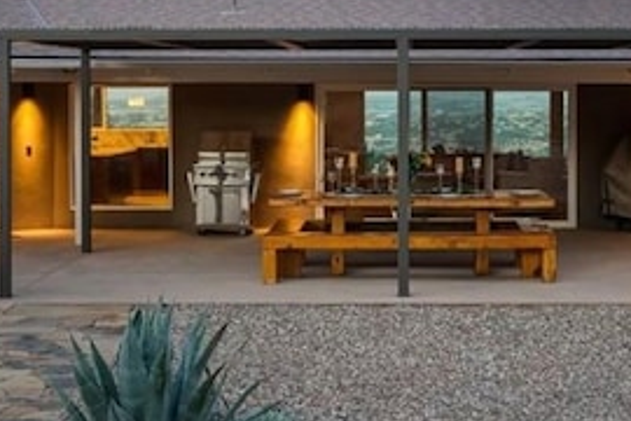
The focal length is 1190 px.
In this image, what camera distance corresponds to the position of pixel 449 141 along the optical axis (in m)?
16.0

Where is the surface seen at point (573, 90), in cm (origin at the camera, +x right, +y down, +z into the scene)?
(350, -162, 1592)

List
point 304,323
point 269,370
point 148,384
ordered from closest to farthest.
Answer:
point 148,384 < point 269,370 < point 304,323

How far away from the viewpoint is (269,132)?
1598cm

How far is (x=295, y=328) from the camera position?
979cm

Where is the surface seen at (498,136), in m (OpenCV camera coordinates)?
(2.49, -0.99, 16.05)

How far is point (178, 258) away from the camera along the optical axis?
44.9 feet

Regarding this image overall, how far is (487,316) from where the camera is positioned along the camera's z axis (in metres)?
10.3

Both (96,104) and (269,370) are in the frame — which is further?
(96,104)

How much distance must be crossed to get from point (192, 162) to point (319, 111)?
1.83 metres

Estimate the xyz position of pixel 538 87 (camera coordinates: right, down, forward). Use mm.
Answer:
(2971, -1627, 15679)

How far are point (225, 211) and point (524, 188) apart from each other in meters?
4.05

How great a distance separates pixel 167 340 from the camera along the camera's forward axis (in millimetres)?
5730

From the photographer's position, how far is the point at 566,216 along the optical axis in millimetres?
16334

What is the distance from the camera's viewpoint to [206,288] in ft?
37.9

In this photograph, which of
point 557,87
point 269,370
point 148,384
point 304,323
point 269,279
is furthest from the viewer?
point 557,87

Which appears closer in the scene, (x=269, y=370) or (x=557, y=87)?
(x=269, y=370)

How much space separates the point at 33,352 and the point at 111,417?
11.3 feet

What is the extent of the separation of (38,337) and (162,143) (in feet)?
23.8

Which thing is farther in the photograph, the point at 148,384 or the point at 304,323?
the point at 304,323

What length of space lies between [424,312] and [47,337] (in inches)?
126

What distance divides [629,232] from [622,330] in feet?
21.3

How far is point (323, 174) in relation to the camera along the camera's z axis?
52.6 feet
